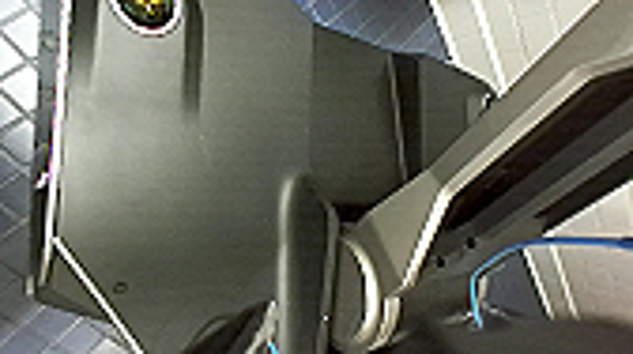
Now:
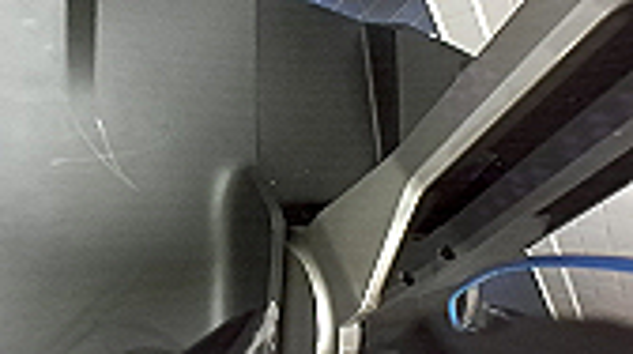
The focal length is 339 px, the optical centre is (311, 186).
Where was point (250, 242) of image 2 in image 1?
[309, 235]
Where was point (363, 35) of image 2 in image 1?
[390, 63]
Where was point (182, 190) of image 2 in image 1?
[257, 191]
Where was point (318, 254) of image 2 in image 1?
[365, 242]
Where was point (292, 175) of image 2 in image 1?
[333, 182]
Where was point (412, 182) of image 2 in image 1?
[445, 189]
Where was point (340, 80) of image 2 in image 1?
[372, 103]
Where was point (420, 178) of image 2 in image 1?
[450, 186]
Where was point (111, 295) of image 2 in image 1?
[207, 271]
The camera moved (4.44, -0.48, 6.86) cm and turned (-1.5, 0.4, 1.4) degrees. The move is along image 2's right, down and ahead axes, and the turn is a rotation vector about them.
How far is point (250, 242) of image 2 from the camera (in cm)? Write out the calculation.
In image 1: (309, 235)
Lens distortion: small
With the camera's turn undone = (309, 235) rotated by (1.5, -0.4, -1.4) degrees = (308, 226)
Shift in x = 308 − 250 = 58 px
Pixels from centre = 308 − 311 = -3 px
Depth = (focal length × move right − pixels from centre × move ahead) ÷ shift = (339 × 4.44 − (-3) × 6.86) ÷ 58 = (1505.16 − (-20.58)) ÷ 58 = 1525.74 ÷ 58 = 26.3 cm
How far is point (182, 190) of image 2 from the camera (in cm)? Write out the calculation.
In image 1: (257, 191)
Lens distortion: small
With the camera's turn undone = (257, 191) rotated by (1.5, -0.4, -1.4) degrees = (255, 183)
Shift in x = 255 − 182 = 73 px
Pixels from centre = 255 − 311 = -56 px
Depth = (focal length × move right − pixels from centre × move ahead) ÷ shift = (339 × 4.44 − (-56) × 6.86) ÷ 73 = (1505.16 − (-384.16)) ÷ 73 = 1889.32 ÷ 73 = 25.9 cm
